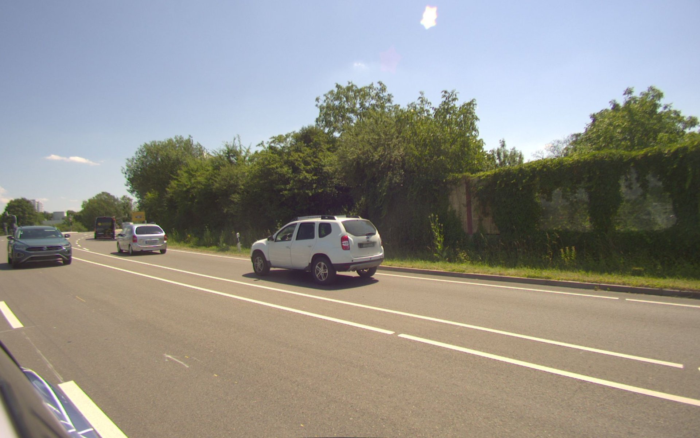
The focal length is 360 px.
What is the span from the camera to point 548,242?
36.2 feet

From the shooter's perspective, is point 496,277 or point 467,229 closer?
point 496,277

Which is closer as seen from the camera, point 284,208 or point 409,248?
point 409,248

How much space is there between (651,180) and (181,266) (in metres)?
14.5

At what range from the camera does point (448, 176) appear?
43.9 feet

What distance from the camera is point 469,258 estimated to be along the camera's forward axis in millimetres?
11958

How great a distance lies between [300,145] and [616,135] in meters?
19.7

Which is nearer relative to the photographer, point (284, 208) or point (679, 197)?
point (679, 197)

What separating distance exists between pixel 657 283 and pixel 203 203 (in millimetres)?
30710

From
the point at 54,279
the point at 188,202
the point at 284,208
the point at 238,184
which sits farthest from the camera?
the point at 188,202

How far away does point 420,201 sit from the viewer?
14.2m

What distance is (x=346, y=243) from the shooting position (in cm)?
825

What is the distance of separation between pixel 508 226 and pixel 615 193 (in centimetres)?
301

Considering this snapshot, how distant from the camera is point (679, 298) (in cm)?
665

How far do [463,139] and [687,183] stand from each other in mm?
6766

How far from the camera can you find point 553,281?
8.11 meters

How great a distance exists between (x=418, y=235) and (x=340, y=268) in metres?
1.93

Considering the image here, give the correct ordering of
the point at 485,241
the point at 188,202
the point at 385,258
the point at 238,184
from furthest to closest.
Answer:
the point at 188,202 > the point at 238,184 > the point at 485,241 > the point at 385,258

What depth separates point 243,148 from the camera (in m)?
32.6

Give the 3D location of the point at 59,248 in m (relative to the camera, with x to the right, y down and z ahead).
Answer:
(-12.08, 1.27, 15.41)

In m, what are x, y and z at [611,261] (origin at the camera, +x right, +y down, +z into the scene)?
(6.98, 1.12, 9.51)

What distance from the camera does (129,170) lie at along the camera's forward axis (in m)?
41.3

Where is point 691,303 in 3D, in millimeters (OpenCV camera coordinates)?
(5753, 1387, 6037)
